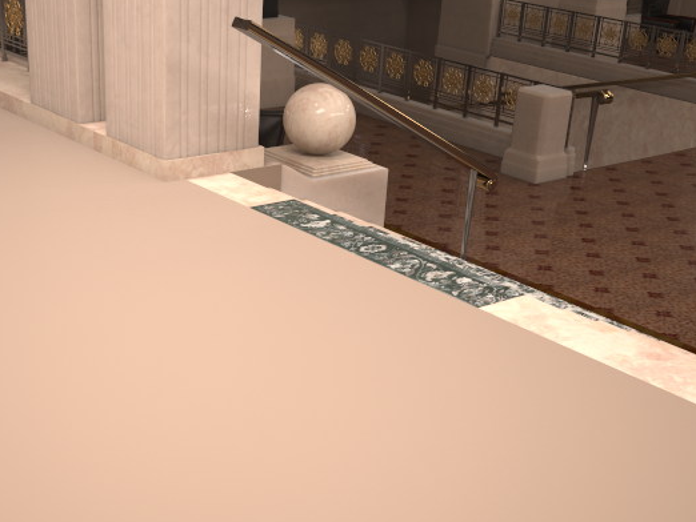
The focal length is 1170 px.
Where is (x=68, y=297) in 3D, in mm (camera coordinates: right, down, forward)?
(-1270, 164, 5313)

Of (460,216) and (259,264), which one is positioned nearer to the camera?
(259,264)

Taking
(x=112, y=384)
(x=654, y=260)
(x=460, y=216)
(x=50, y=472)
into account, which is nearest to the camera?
(x=50, y=472)

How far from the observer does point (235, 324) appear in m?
5.14

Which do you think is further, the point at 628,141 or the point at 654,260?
the point at 628,141

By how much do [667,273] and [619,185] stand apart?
2441mm

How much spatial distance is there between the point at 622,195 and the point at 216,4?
5.29 meters

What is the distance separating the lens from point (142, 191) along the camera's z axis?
6958 mm

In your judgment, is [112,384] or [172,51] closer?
[112,384]

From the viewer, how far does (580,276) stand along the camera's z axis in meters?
8.95

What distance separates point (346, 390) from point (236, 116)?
322 cm

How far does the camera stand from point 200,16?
704 centimetres

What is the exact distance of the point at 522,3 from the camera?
17300 mm

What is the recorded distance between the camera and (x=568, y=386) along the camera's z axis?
15.6 ft

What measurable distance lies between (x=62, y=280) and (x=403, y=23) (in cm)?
2175

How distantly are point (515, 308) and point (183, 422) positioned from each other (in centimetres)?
193

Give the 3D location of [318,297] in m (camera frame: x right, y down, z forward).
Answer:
(-0.14, 0.17, 5.51)

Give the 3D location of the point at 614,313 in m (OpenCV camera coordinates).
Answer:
(1.84, 0.37, 8.26)

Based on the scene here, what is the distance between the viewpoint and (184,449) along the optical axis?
4.04 m

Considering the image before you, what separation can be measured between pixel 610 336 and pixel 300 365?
1.45 metres

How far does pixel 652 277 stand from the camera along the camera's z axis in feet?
29.6

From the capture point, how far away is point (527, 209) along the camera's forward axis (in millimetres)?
10502

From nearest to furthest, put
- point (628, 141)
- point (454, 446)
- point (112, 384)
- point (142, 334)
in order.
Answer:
point (454, 446) → point (112, 384) → point (142, 334) → point (628, 141)
